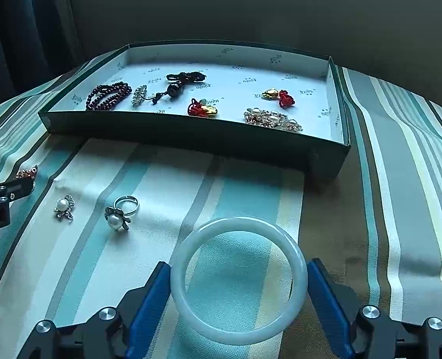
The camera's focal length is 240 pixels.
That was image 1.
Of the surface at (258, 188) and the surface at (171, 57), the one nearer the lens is the surface at (258, 188).
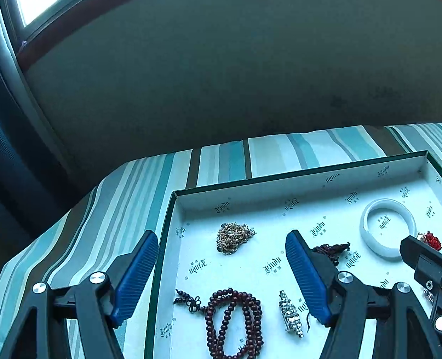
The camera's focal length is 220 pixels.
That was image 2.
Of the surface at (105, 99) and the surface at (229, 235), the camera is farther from the surface at (105, 99).
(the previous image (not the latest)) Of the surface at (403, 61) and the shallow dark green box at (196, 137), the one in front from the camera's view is the shallow dark green box at (196, 137).
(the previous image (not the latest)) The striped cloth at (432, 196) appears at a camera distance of 6.5in.
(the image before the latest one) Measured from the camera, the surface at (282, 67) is 12.7in away.
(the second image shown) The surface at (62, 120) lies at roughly 22.3in from the camera.
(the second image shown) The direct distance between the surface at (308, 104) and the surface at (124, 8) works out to 21.8in.
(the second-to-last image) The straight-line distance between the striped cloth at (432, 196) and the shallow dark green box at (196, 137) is 9.0in.
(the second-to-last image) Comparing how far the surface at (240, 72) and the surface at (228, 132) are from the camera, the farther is the surface at (240, 72).
